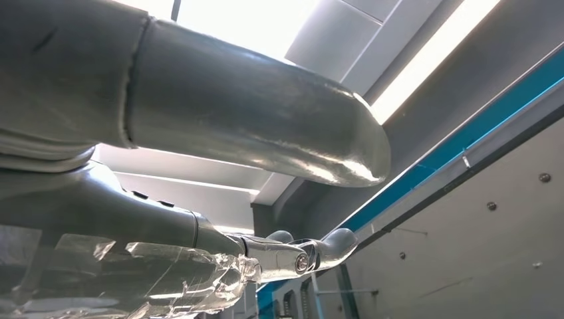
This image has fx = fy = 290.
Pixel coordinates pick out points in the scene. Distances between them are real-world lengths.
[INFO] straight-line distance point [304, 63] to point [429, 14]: 0.9m
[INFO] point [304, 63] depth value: 2.1m
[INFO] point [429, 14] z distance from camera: 1.8m
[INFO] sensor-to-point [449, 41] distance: 1.4m
